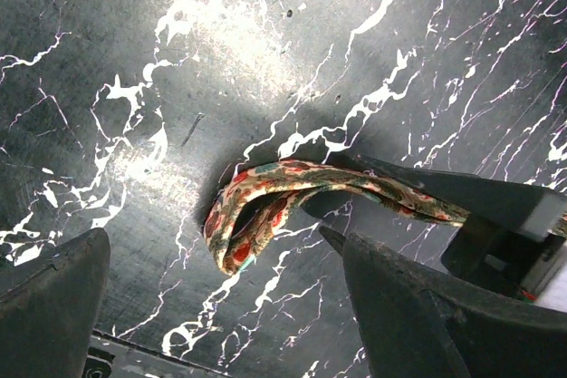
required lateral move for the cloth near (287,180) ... Right
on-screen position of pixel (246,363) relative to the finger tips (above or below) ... Below
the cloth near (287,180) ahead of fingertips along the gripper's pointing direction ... 7.5 centimeters
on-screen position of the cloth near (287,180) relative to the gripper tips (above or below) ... Above
